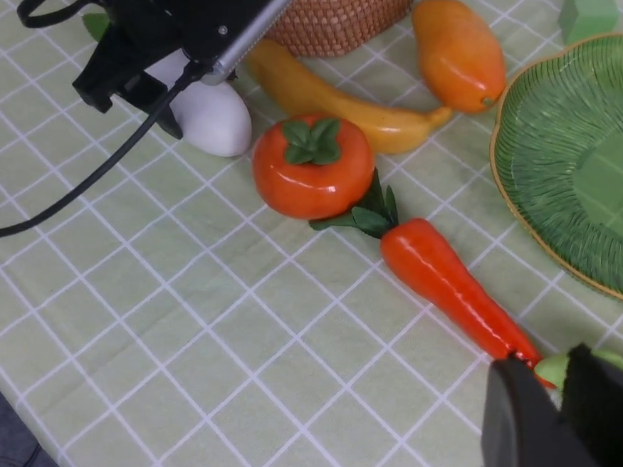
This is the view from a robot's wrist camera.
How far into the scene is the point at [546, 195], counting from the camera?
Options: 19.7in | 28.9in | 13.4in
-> 19.7in
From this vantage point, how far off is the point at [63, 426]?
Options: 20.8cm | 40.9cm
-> 40.9cm
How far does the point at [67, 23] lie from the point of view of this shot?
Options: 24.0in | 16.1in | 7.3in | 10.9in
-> 24.0in
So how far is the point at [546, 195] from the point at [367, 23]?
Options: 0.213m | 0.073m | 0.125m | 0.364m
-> 0.213m
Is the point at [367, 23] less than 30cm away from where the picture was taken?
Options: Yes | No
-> No
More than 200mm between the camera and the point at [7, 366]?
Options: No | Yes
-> Yes
